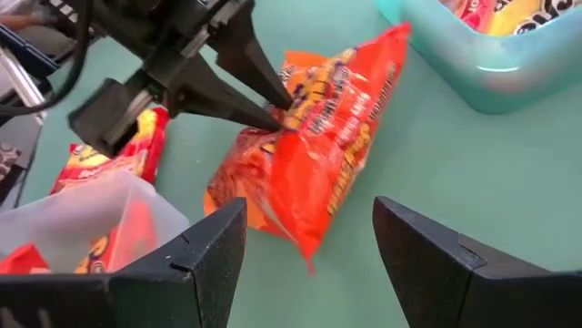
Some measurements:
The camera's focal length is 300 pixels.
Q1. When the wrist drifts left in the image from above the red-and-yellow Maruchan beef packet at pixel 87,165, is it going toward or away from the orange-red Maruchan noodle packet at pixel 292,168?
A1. away from

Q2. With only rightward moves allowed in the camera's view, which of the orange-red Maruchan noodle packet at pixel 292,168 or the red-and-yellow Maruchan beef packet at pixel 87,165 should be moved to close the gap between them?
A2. the red-and-yellow Maruchan beef packet

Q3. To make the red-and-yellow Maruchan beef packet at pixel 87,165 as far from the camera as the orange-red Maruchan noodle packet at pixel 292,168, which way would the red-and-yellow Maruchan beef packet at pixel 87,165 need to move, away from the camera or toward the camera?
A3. toward the camera

